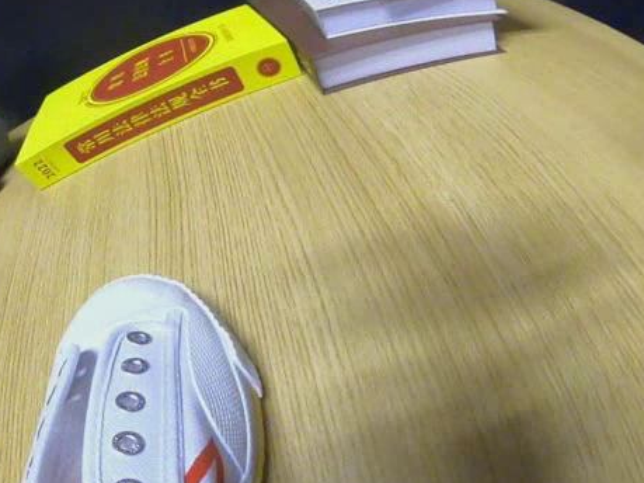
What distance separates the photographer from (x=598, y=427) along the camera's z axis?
14.6 cm

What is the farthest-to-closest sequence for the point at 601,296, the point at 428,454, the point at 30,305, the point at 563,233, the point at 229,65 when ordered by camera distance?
the point at 229,65 → the point at 30,305 → the point at 563,233 → the point at 601,296 → the point at 428,454

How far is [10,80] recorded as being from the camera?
1.838 ft

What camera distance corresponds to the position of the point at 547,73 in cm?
31.8

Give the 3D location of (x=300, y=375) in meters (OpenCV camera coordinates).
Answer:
(-0.008, 0.066, 0.191)

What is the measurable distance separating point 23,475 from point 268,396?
154 mm

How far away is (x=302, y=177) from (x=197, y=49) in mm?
221

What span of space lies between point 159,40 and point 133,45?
0.511ft

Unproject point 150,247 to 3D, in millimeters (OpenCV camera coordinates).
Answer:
(-105, 2, 273)

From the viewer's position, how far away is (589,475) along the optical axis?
13.3 cm

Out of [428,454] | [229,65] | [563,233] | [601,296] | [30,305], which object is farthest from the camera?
[229,65]

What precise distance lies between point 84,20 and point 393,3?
46.0cm

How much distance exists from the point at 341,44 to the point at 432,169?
0.480 ft

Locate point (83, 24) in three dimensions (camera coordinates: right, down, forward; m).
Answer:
(-0.306, -0.380, 0.530)

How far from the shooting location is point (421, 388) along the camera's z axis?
0.18m

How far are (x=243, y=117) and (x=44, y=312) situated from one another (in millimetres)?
225

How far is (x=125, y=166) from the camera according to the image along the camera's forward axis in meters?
0.35

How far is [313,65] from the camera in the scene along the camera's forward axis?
1.077ft

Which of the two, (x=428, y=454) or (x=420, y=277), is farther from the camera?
(x=420, y=277)

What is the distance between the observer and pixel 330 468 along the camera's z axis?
15.9 cm

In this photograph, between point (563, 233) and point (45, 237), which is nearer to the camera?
point (563, 233)

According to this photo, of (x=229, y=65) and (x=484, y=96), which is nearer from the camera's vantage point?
(x=484, y=96)

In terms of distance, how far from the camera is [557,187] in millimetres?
234
